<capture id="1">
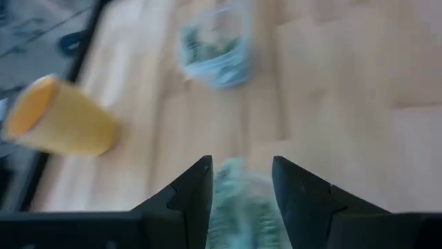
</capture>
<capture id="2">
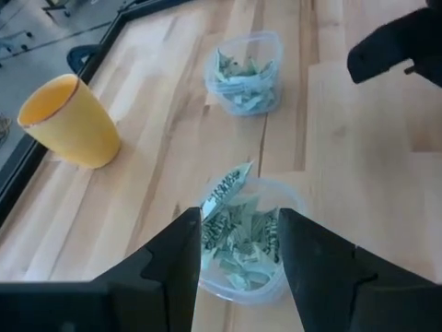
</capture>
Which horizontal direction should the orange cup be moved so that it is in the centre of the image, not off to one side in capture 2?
Right.
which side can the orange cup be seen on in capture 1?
Left.
